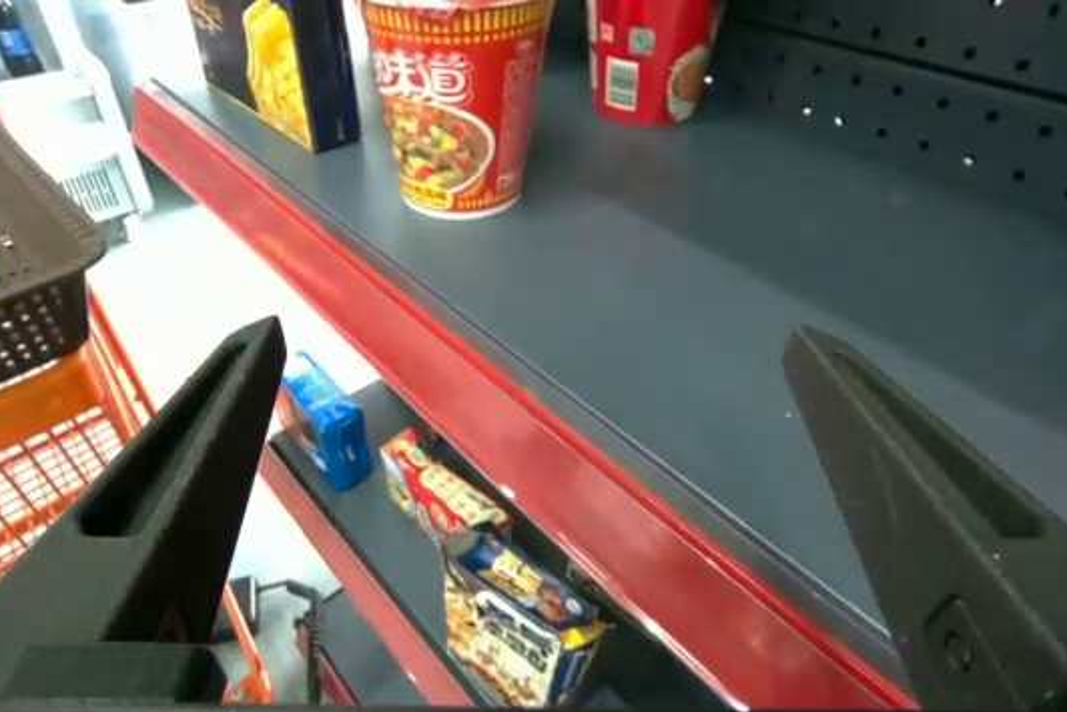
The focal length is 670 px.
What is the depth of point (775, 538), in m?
0.21
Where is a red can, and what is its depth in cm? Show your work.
Position in the image: (648, 33)
Endpoints: (590, 63), (706, 63)
Apparent size = 706 - 590 = 116 px
True size ~ 7.4 cm
Depth = focal length * true size / apparent size = 670 * 7.4 / 116 = 42.7 cm
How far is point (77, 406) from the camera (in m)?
0.48
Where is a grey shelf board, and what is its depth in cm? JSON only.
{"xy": [702, 233], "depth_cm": 34.7}
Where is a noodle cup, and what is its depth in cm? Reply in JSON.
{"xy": [458, 49], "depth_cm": 28.8}
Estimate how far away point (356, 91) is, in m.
0.45
